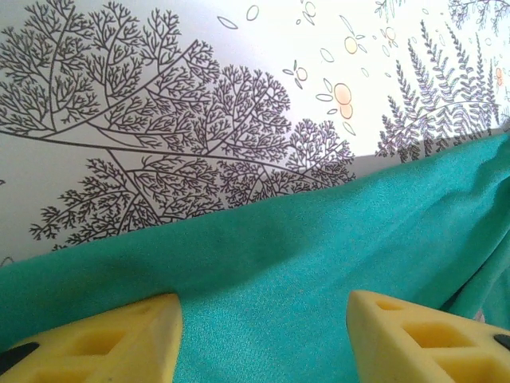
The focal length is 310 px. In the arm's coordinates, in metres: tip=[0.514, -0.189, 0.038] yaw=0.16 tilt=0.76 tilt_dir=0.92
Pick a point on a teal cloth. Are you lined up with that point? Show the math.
Teal cloth: at (319, 239)
Going straight down, the gripper lands at: (248, 298)
Offset right in the image ≈ 0.029 m
Offset up in the image ≈ 0.017 m
Image right, in the arm's axes = (cos(yaw), sin(yaw)) = (cos(0.16), sin(0.16)) = (0.987, 0.159)
Image up, in the arm's axes = (-sin(yaw), cos(yaw)) = (-0.159, 0.987)
Move = offset right × image right + offset up × image up = 0.029 × (0.987, 0.159) + 0.017 × (-0.159, 0.987) = (0.026, 0.021) m
New position = tip + move = (0.514, -0.189) + (0.026, 0.021) = (0.540, -0.168) m
Distance to move = √(0.026² + 0.021²) = 0.033 m
Lined up (within 0.02 m)? 0.033 ≥ 0.02, so no
